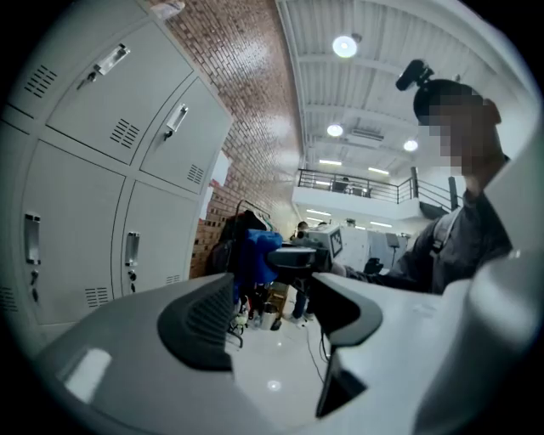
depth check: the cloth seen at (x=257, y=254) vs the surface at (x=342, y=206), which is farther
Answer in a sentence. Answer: Of the cloth seen at (x=257, y=254) and the surface at (x=342, y=206), the camera is farther from the surface at (x=342, y=206).
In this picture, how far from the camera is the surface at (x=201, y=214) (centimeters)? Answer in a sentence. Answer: Relative to the camera, the surface at (x=201, y=214) sits at a depth of 105.4 centimeters.
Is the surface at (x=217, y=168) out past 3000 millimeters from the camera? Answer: nope
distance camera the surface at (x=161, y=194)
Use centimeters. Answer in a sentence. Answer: The z-distance from the camera to the surface at (x=161, y=194) is 34.1 centimeters.
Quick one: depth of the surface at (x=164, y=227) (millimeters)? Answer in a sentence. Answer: Along the camera's viewing axis, the surface at (x=164, y=227) is 369 millimeters out.
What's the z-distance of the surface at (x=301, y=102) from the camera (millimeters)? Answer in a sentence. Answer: The range from the camera to the surface at (x=301, y=102) is 3521 millimeters.
